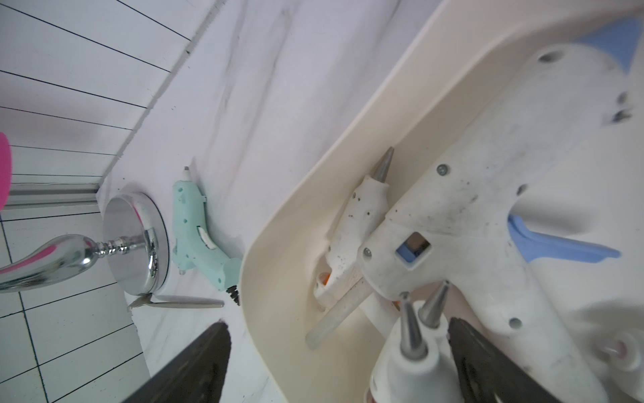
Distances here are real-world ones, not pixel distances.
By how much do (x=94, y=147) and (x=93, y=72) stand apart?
13.5 centimetres

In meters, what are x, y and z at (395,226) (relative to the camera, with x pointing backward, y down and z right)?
(-0.121, 0.013, 0.035)

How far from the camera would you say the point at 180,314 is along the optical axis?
1.051 feet

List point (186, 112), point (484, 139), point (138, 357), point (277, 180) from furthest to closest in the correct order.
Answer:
1. point (138, 357)
2. point (186, 112)
3. point (277, 180)
4. point (484, 139)

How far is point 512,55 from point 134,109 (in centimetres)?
43.6

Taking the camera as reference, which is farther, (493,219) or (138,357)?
(138,357)

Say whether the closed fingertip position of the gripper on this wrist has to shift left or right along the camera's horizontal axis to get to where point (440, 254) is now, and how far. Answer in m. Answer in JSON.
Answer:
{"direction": "right", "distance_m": 0.055}

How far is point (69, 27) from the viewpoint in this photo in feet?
0.752

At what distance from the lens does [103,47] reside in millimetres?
254

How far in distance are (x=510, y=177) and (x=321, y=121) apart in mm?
136

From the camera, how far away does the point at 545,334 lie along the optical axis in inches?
4.05

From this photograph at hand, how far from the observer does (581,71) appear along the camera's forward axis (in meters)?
0.084

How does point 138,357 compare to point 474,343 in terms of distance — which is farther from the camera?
point 138,357

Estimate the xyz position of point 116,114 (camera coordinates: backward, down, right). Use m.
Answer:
(-0.324, -0.118, -0.309)

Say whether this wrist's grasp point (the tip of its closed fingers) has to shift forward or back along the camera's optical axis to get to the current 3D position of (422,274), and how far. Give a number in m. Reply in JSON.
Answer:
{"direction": "forward", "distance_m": 0.022}

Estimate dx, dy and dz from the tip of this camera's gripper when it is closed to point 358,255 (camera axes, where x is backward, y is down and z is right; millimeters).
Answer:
(-39, -20, 16)

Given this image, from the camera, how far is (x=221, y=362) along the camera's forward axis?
3.53 inches

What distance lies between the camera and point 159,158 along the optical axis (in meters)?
0.310

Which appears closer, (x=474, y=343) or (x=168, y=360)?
(x=474, y=343)

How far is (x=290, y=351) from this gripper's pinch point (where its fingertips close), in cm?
7.8

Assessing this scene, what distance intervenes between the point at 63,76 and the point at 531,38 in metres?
0.447

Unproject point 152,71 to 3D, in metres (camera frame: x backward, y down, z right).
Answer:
(-0.291, -0.158, -0.231)

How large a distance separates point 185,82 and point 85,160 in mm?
260

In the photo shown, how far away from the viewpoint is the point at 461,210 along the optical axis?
10.7cm

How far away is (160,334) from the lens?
1.166ft

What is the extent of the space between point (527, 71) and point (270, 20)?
203 mm

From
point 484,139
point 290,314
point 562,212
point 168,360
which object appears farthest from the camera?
point 168,360
